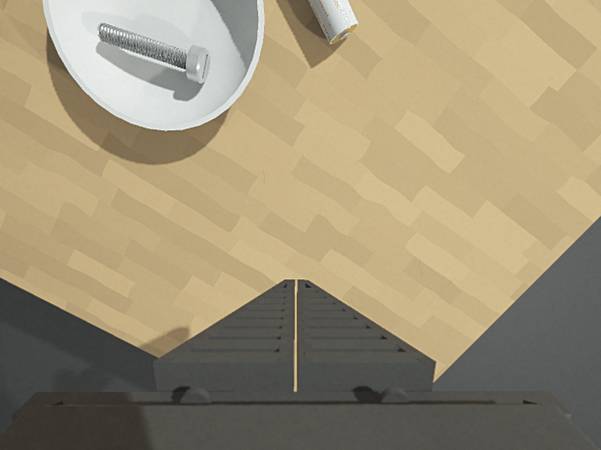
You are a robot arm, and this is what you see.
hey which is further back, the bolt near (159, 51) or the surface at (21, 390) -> The surface at (21, 390)
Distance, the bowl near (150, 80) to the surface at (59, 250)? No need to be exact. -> 0.14 metres
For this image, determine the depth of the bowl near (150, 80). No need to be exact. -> 0.18 metres
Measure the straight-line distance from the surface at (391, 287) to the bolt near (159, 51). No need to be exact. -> 0.22 metres
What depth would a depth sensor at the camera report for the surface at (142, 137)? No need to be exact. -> 0.19 metres
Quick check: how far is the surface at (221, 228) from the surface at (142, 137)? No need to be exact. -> 0.08 metres
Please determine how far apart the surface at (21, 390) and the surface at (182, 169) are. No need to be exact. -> 1.42 metres
